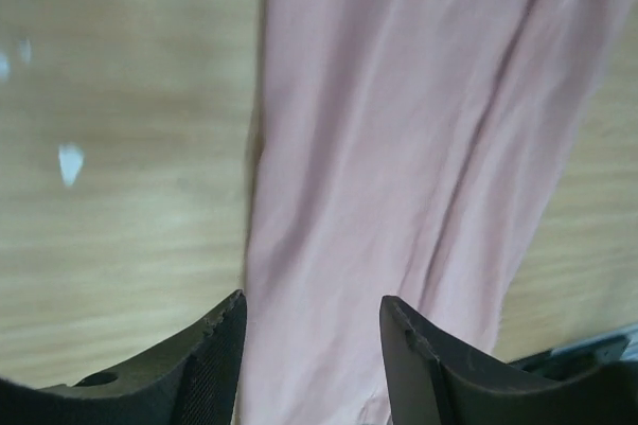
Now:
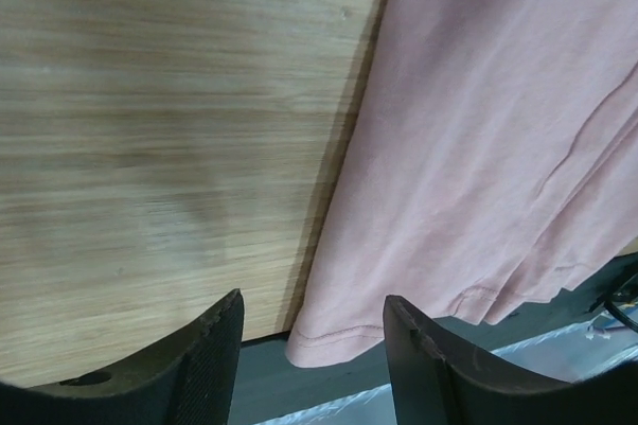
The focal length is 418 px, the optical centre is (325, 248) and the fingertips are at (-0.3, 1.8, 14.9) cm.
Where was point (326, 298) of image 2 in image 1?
[255, 416]
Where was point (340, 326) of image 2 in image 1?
out of view
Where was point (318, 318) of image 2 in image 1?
out of view
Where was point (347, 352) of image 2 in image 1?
out of view
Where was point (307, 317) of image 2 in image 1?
out of view
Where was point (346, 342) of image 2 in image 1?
out of view
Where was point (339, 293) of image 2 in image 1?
[263, 412]
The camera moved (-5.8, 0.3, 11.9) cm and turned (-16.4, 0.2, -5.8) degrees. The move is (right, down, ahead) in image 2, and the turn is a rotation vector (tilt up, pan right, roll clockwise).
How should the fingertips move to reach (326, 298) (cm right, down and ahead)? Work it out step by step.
Same point in image 1: (255, 416)
Lens distortion: small
Without the rotation = (255, 416) rotated by (16.4, -0.2, 5.8) degrees = (248, 281)
Parallax in x = 248 - 326 = -78 px
Pixels from centre = 248 - 325 = -77 px
Depth = (focal length * move right - pixels from centre * move ahead) / parallax = (418 * (-5.8) - (-77) * 11.9) / (-78) = (-2424.4 - (-916.3)) / (-78) = -1508.1 / (-78) = 19.3 cm
Right of the camera = (x - centre x) * depth / focal length = (326 - 325) * 19.3 / 418 = 0.0 cm
Down from the camera = (y - centre y) * depth / focal length = (298 - 248) * 19.3 / 418 = 2.3 cm
From the fingertips = (right, down, depth) - fingertips = (0.0, 2.3, 19.3) - (-0.3, 1.8, 14.9) = (0.3, 0.5, 4.4) cm
Between the fingers? no
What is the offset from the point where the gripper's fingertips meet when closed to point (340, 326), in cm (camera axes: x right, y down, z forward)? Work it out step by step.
Same point in image 1: out of view, so can't triangulate
Estimated depth: about 21.2 cm
Right of the camera = (x - centre x) * depth / focal length = (340 - 325) * 21.2 / 418 = 0.8 cm
Down from the camera = (y - centre y) * depth / focal length = (326 - 248) * 21.2 / 418 = 4.0 cm
From the fingertips = (right, down, depth) - fingertips = (0.8, 4.0, 21.2) - (-0.3, 1.8, 14.9) = (1.1, 2.2, 6.3) cm
Between the fingers? no
